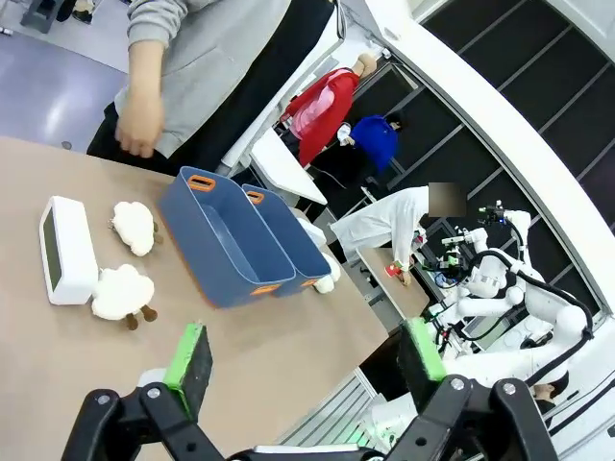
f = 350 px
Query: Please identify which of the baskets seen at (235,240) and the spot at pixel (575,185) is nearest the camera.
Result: Closer: the baskets seen at (235,240)
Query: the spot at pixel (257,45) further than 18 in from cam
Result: Yes
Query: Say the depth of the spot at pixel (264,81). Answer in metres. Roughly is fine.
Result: Maybe 0.79 m.
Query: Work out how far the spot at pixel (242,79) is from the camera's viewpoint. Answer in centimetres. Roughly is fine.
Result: Maybe 76 cm.
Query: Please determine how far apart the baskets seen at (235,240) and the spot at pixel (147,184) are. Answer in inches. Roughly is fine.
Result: That's roughly 10 in.
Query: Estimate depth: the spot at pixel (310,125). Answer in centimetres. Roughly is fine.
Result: 239 cm.
